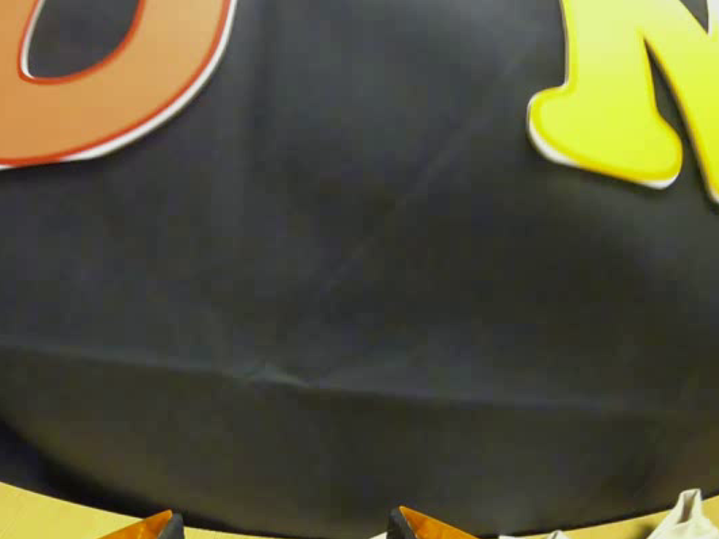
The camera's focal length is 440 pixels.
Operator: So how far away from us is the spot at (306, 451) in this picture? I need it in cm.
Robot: About 26.7 centimetres
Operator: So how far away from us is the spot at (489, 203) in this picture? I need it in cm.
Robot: About 23.5 centimetres
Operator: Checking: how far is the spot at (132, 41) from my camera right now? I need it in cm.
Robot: About 21.9 centimetres
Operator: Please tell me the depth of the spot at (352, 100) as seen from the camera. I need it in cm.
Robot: About 22.9 centimetres
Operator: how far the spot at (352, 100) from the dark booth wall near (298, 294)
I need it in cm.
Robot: About 13.1 centimetres
